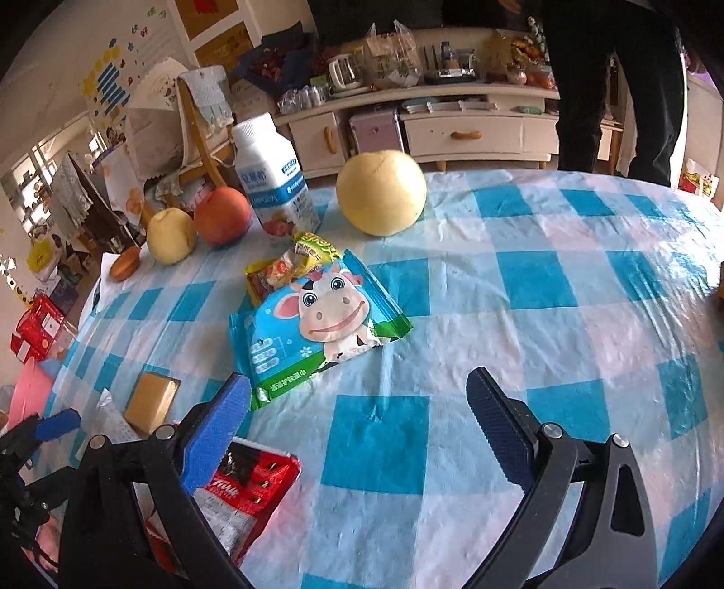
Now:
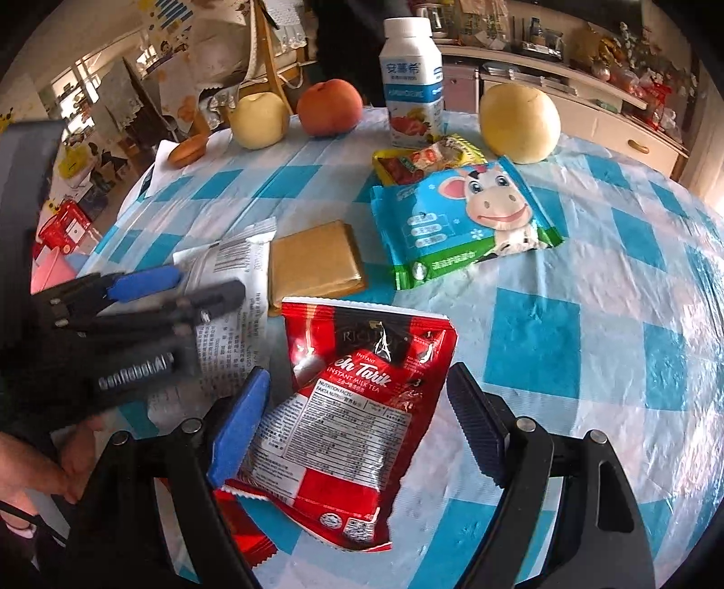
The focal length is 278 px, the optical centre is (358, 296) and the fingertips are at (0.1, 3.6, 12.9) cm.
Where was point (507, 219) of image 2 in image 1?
[339, 326]
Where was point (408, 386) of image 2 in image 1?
[251, 501]
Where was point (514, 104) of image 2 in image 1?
[363, 178]
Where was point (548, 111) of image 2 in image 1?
[403, 172]
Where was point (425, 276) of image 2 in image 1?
[268, 397]
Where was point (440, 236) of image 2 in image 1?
[275, 360]
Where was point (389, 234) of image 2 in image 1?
[241, 362]
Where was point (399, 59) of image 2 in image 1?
[248, 168]
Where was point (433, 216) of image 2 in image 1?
[269, 341]
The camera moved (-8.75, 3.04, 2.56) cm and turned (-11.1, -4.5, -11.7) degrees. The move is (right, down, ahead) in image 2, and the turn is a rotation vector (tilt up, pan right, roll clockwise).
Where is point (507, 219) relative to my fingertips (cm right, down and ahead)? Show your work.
Same point in image 1: (339, 326)
Lens distortion: too large to triangulate
Depth ≈ 14.5 cm
Right of the camera ≈ 9.0 cm
Down from the camera ≈ -4.6 cm
From the fingertips = (right, down, depth) - fingertips = (9.0, -4.6, 14.5) - (0.1, 3.6, 12.9) = (8.9, -8.2, 1.6) cm
Between the fingers? no
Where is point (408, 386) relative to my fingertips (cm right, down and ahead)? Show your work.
Same point in image 1: (251, 501)
Lens distortion: too large to triangulate
Depth ≈ 11.0 cm
Right of the camera ≈ 2.1 cm
Down from the camera ≈ 3.7 cm
From the fingertips = (right, down, depth) - fingertips = (2.1, 3.7, 11.0) - (0.1, 3.6, 12.9) = (2.0, 0.1, -1.9) cm
Between the fingers? yes
